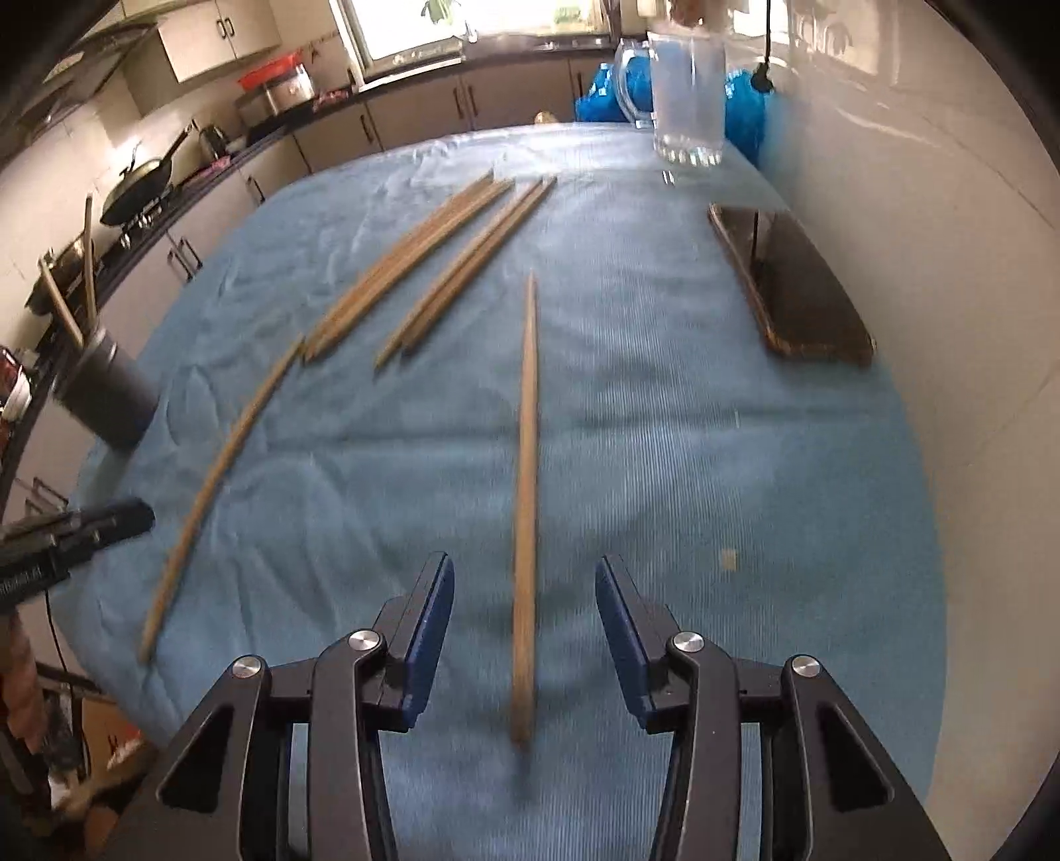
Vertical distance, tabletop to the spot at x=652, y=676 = 6.5 cm
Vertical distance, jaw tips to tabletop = 1.9 cm
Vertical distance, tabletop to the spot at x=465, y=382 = 0.0 cm
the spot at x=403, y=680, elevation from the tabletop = 7.6 cm
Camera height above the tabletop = 14.9 cm
